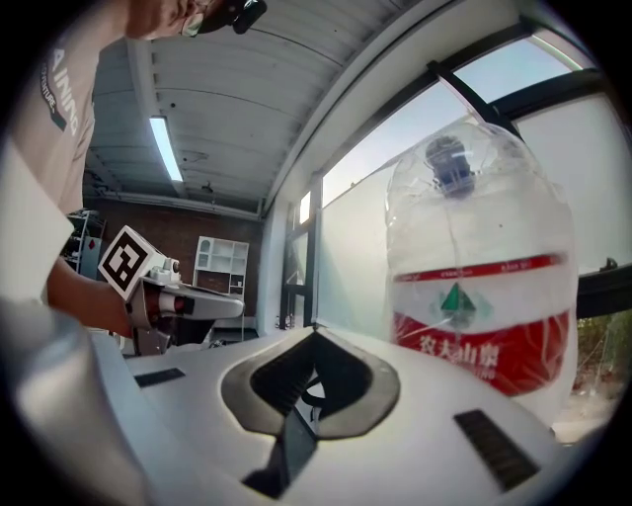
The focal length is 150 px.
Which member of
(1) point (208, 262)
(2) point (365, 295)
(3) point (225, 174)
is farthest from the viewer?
(1) point (208, 262)

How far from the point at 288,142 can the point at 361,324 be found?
7.380 ft

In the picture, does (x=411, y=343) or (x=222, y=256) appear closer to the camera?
(x=411, y=343)

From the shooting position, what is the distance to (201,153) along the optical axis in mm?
1669

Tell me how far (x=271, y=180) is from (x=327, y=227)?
171.7 centimetres

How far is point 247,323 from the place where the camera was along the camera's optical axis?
9.520 ft

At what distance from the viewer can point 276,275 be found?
2.365 metres

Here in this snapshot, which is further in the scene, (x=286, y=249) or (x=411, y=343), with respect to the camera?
(x=286, y=249)

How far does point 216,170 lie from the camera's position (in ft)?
6.852

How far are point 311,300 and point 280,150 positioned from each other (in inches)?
80.71

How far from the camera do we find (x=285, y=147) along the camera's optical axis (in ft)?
5.921

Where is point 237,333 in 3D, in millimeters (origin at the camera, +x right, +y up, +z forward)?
(-1652, -1619, 2608)

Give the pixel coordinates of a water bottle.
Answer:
(452, 163)

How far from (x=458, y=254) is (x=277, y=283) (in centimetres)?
245.0

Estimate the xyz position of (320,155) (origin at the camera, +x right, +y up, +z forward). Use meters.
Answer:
(0.019, 1.174, 1.601)

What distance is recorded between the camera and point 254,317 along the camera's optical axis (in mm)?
3009

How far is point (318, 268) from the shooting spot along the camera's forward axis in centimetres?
163.0

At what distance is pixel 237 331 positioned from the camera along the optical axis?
2702mm
